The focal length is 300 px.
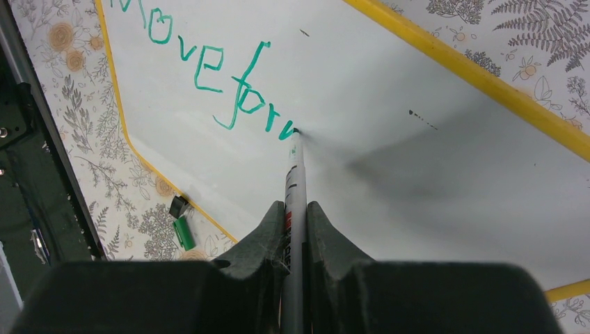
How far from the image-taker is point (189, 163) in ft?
0.965

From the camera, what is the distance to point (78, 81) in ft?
1.316

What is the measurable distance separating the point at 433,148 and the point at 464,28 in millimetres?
271

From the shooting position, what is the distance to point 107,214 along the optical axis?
391 millimetres

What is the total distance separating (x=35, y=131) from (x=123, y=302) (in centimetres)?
51.3

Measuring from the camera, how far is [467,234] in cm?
15.5

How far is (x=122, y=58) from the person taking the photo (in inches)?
9.99

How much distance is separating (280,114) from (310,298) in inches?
4.70

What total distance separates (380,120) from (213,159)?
0.165 metres

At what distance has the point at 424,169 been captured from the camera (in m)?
0.148

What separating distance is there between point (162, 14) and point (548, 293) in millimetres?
272

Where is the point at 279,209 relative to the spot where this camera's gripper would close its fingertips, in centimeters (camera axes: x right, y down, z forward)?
(-0.7, -0.2, -2.1)

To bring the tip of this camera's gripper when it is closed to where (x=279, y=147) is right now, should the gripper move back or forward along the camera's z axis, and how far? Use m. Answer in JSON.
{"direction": "forward", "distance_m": 0.053}

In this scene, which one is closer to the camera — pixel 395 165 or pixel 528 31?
pixel 395 165

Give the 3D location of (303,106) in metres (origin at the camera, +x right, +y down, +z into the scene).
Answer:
(0.003, -0.036, 0.170)

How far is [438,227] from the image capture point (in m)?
0.163

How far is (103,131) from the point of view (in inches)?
15.52

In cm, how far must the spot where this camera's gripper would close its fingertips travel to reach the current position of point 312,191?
5.8

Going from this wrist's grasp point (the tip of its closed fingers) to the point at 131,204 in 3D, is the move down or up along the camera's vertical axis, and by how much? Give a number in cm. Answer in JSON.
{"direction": "down", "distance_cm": 2.5}

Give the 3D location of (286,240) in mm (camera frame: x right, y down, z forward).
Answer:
(-4, 26, 114)

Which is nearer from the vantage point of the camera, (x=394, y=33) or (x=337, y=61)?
(x=394, y=33)

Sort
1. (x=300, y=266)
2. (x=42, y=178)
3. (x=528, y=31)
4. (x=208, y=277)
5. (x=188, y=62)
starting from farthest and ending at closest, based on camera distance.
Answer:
(x=42, y=178) → (x=528, y=31) → (x=188, y=62) → (x=300, y=266) → (x=208, y=277)

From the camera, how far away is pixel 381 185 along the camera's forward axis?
0.169 meters

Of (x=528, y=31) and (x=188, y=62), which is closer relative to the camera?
(x=188, y=62)

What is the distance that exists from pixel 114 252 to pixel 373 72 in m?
0.402

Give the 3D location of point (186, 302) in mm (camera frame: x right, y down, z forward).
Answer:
(-12, 14, 32)

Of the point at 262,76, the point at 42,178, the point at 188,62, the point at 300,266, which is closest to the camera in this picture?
the point at 300,266
